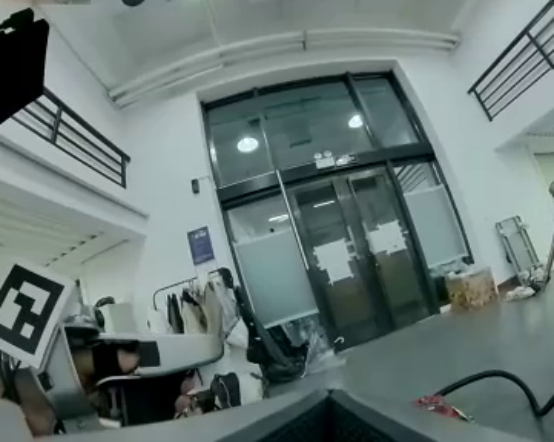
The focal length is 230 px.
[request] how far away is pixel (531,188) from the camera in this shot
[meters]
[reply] 2.79 metres.
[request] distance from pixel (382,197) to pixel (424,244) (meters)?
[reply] 0.98 metres.
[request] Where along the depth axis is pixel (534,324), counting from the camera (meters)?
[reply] 1.13 metres.
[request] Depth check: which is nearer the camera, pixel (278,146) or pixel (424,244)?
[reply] Pixel (424,244).
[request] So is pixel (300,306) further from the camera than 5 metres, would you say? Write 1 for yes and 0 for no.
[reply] 0
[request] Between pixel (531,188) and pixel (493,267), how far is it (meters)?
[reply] 2.05 metres.
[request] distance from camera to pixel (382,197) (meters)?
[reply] 3.27 metres.
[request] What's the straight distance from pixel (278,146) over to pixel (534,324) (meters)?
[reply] 4.03 metres.
